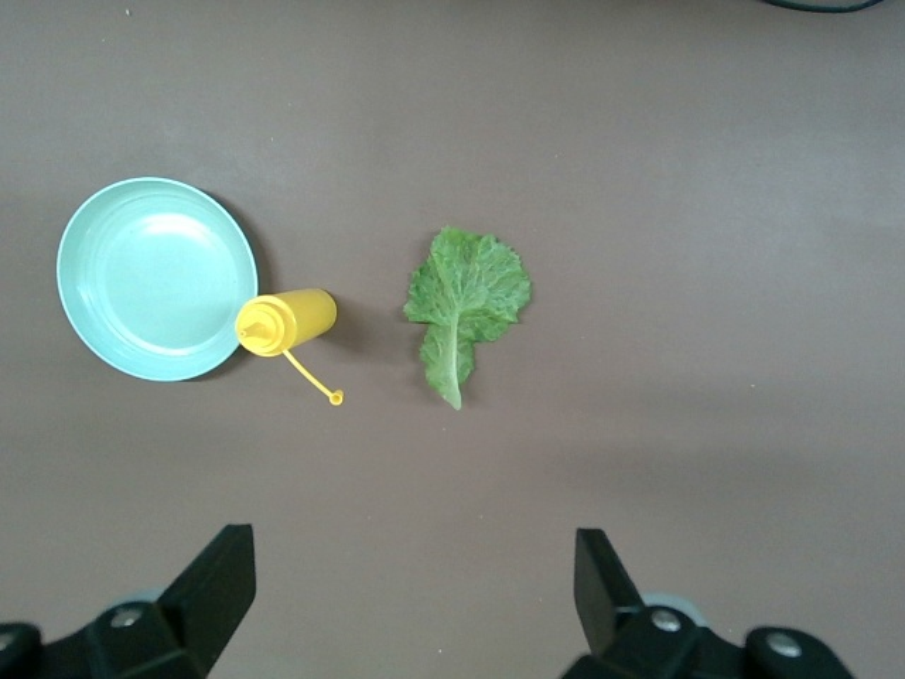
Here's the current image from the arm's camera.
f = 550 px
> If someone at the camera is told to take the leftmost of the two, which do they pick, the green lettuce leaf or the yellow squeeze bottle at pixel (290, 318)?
the yellow squeeze bottle
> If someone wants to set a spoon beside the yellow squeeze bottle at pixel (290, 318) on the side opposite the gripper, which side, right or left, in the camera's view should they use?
left
